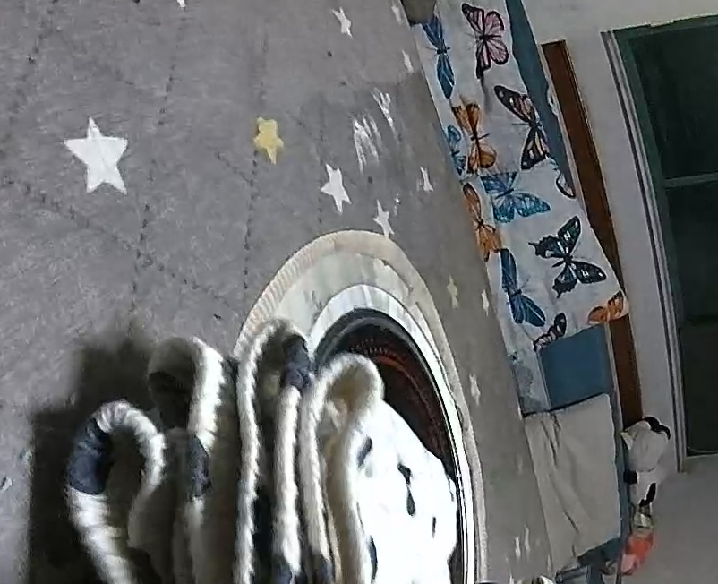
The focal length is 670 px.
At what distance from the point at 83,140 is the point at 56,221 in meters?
0.028

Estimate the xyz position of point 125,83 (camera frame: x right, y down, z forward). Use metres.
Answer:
(-0.068, -0.066, 0.187)

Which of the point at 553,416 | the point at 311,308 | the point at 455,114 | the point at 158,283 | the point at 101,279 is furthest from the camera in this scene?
the point at 553,416

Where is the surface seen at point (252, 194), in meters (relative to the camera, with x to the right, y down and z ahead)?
(-0.038, -0.037, 0.245)

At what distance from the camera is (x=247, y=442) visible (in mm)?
134

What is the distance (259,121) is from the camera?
0.262 metres

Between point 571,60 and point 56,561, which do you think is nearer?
point 56,561

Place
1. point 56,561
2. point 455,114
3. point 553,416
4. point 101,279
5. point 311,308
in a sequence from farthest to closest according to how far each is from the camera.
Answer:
point 553,416 → point 455,114 → point 311,308 → point 101,279 → point 56,561

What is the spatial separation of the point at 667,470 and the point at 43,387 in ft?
10.689

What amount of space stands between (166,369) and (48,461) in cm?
3.7

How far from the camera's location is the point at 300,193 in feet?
0.922

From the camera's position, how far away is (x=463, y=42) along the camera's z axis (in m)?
1.710

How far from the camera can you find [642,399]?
271.6 centimetres

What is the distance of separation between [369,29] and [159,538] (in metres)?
0.389

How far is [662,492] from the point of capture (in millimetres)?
2802

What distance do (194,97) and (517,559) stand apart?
47.9 centimetres

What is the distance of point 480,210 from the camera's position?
1.865 m

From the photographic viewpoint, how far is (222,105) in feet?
0.777

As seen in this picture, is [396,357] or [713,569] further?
[713,569]

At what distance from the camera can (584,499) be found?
2137mm

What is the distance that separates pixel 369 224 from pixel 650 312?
2.545 metres

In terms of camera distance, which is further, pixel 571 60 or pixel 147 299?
pixel 571 60

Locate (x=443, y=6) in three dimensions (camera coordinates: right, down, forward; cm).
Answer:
(23.2, -77.6, 167.6)
